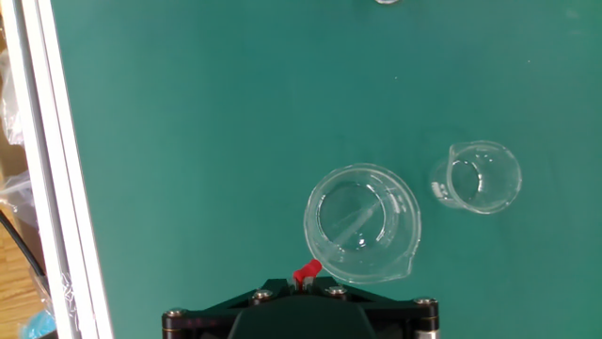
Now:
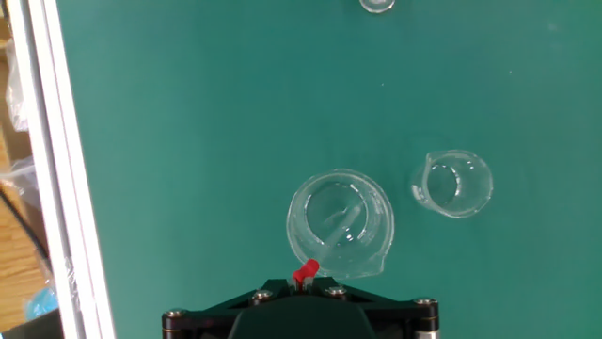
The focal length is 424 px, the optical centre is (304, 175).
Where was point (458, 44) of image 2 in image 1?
[475, 31]
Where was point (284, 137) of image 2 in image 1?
[295, 134]
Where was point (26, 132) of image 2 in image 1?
[21, 146]
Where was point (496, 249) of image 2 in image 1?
[526, 246]
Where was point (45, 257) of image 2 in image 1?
[41, 274]
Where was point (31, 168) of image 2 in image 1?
[26, 183]
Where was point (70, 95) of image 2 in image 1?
[65, 98]
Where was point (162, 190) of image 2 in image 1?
[165, 196]
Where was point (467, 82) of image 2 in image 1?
[486, 70]
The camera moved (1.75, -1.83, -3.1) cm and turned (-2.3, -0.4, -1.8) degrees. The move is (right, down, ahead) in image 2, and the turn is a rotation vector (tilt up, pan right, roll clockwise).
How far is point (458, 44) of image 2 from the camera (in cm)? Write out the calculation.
In image 1: (475, 31)
Lens distortion: small
Corrected for the turn = (475, 31) rotated by (2.3, 0.4, 1.8) degrees = (486, 17)
Disparity in x = 486 - 458 = 28 px
Pixels from centre = 486 - 304 = 182 px
Depth = (focal length * move right - pixels from centre * move ahead) / disparity = (424 * 1.75 - 182 * (-3.1)) / 28 = (742 - (-564.2)) / 28 = 1306.2 / 28 = 46.6 cm
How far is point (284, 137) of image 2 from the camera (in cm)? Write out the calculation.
In image 1: (295, 134)
Lens distortion: small
Corrected for the turn = (295, 134) rotated by (2.3, 0.4, 1.8) degrees = (299, 117)
Disparity in y = 117 - 137 = -20 px
Pixels from centre = 117 - 175 = -58 px
Depth = (focal length * move down - pixels from centre * move ahead) / disparity = (424 * (-1.83) - (-58) * (-3.1)) / (-20) = (-775.92 - 179.8) / (-20) = -955.72 / (-20) = 47.8 cm
